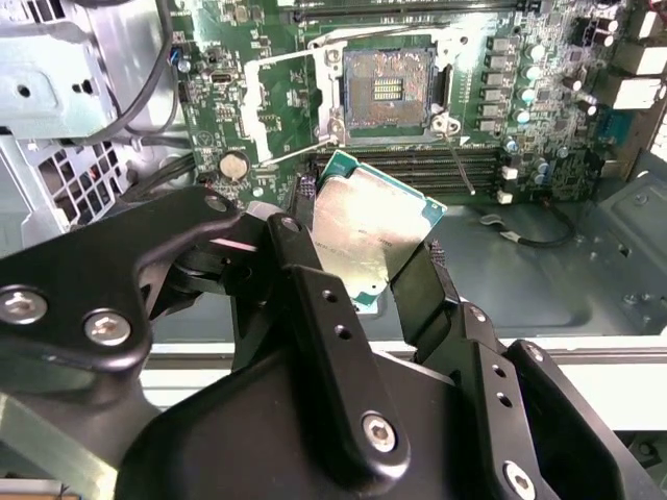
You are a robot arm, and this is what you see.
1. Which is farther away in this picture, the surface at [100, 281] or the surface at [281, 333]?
the surface at [281, 333]
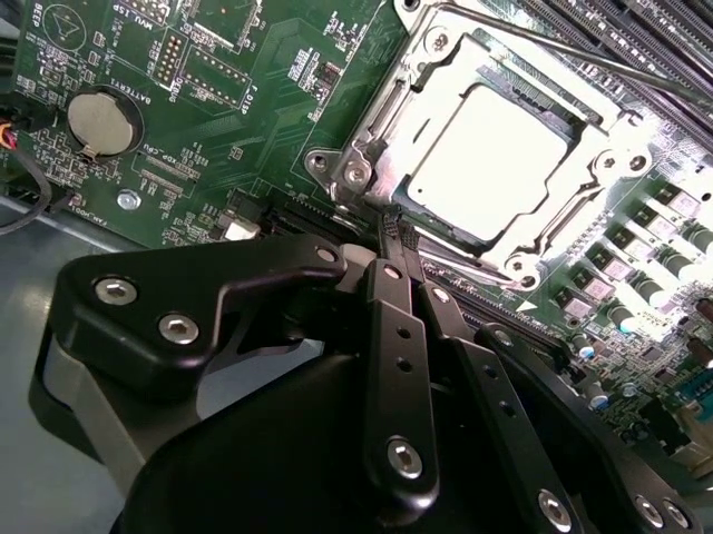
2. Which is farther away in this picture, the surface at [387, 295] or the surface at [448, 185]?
the surface at [448, 185]
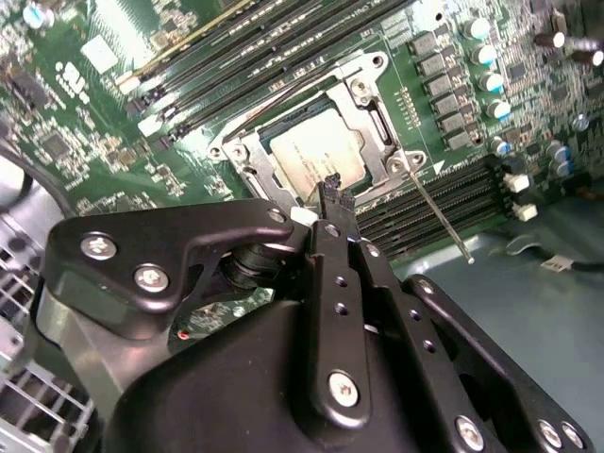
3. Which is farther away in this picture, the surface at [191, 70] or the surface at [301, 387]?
the surface at [191, 70]
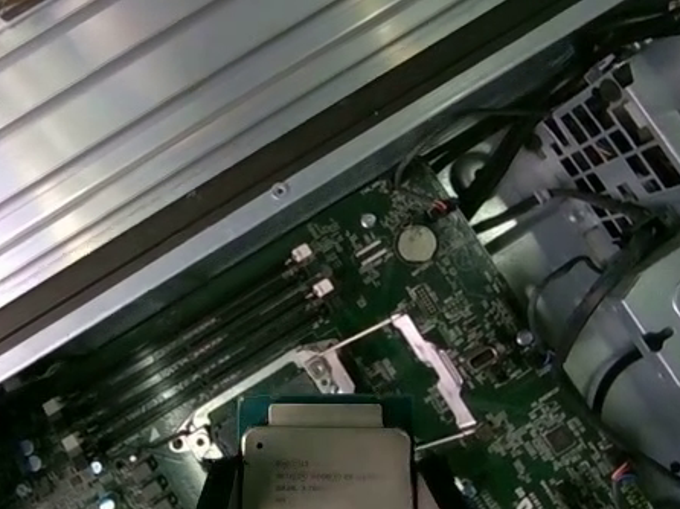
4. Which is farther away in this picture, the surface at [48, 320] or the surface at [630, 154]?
the surface at [630, 154]
